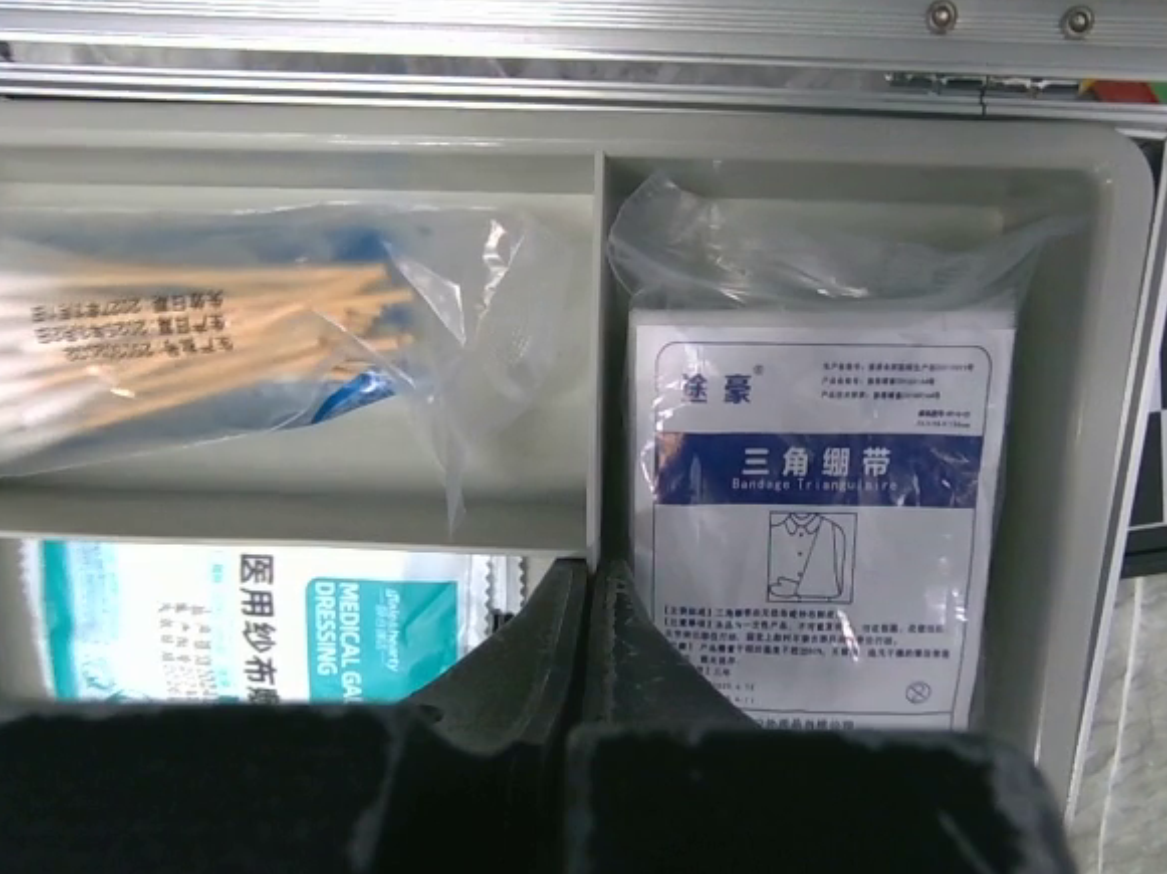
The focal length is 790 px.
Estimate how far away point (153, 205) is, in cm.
16.5
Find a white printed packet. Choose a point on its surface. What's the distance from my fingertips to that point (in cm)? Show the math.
Where the fingertips would meet: pixel (598, 570), depth ≈ 14.9 cm
White printed packet: pixel (818, 451), depth ≈ 14.2 cm
Forward = object depth - fingertip depth = 14.2 - 14.9 = -0.7 cm
Right of the fingertips ≈ 4.0 cm
Down from the fingertips ≈ -2.2 cm
Total distance = sqrt(forward^2 + right^2 + down^2) = sqrt((-0.7)^2 + 4.0^2 + (-2.2)^2) = 4.6 cm
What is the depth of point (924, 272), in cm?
14.2
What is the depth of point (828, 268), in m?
0.144
